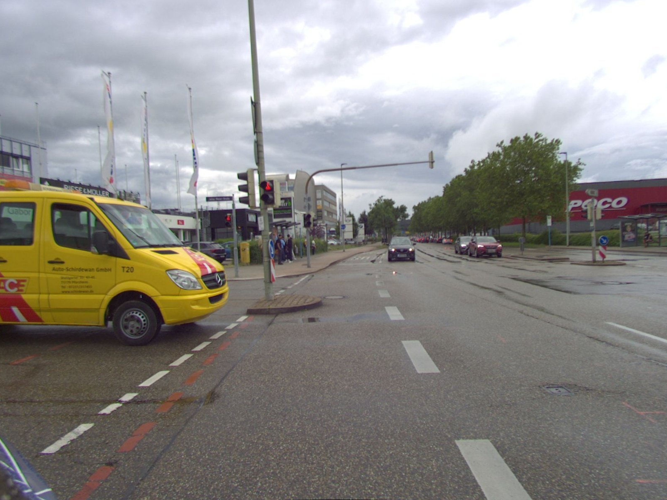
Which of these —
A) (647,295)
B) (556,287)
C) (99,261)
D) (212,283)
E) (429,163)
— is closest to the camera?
(99,261)

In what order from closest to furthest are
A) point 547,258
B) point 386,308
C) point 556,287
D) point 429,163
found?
point 386,308, point 556,287, point 429,163, point 547,258

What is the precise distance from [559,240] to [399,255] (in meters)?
33.8

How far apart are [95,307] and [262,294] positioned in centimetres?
515

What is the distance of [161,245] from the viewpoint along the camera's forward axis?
697 centimetres

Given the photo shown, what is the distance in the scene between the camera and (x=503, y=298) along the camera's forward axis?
9.08 m

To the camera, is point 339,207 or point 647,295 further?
point 339,207

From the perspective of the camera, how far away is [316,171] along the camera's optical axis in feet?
74.8

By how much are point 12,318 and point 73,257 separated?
1318mm

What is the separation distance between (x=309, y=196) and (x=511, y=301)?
15.7m

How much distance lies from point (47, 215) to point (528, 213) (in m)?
52.2

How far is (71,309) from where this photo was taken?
6.11m

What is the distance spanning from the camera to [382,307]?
8.55m

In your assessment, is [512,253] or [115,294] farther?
[512,253]

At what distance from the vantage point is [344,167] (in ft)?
74.3

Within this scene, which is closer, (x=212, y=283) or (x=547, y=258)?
(x=212, y=283)

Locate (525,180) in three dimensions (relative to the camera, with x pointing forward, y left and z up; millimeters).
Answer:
(49898, -23266, 8173)

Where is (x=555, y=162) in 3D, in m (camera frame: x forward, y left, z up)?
(51.64, -27.79, 10.67)

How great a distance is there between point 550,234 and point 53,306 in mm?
60063

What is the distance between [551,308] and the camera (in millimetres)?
8289

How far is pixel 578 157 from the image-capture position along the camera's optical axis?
169ft

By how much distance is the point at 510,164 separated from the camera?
51991mm

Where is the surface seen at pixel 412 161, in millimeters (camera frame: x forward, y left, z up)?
(22403, -4291, 4661)
